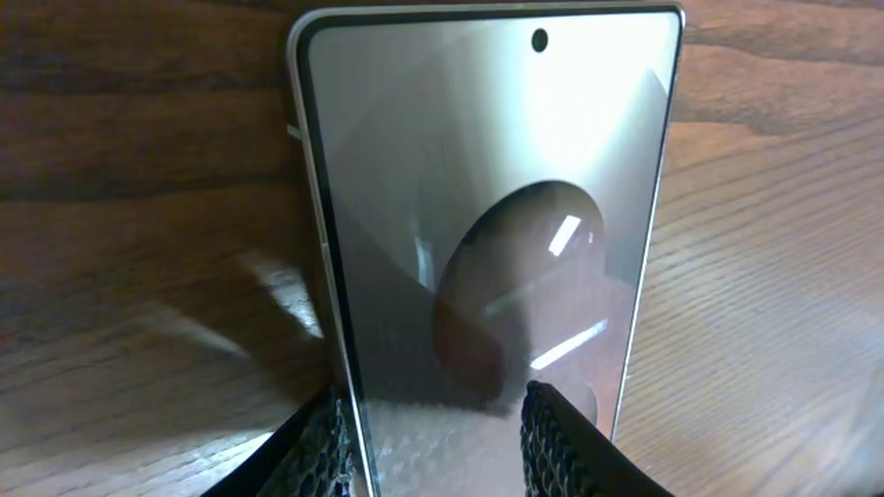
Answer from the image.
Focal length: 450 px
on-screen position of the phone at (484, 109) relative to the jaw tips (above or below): Above.
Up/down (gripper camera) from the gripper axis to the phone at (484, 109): Up.
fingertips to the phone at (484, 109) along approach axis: 0.9 centimeters.
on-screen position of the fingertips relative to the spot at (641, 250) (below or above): Below.
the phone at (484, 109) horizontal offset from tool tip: Right by 0.7 centimeters.
